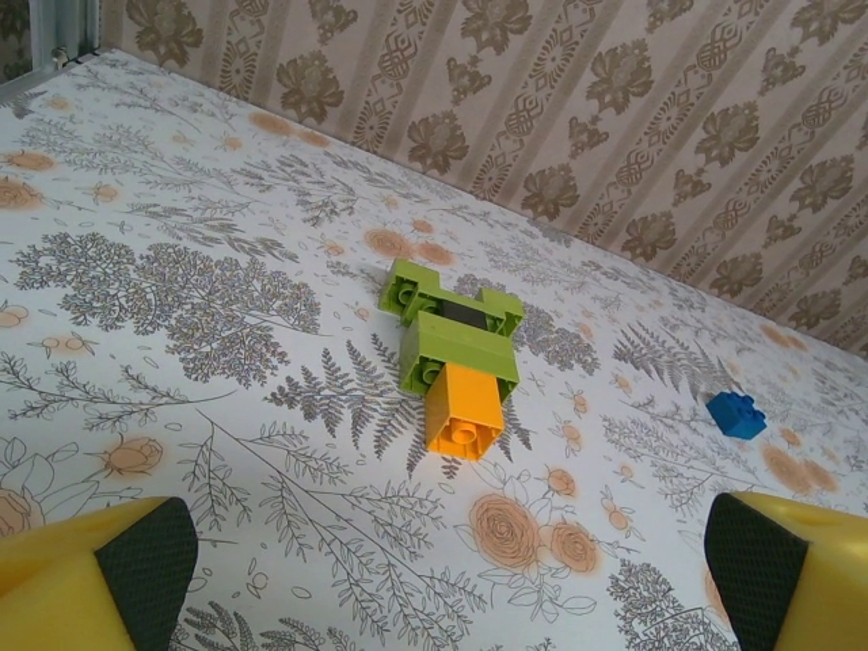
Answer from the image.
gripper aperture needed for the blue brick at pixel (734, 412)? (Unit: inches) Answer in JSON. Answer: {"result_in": 1.4}
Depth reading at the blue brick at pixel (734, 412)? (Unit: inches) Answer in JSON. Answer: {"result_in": 16.6}
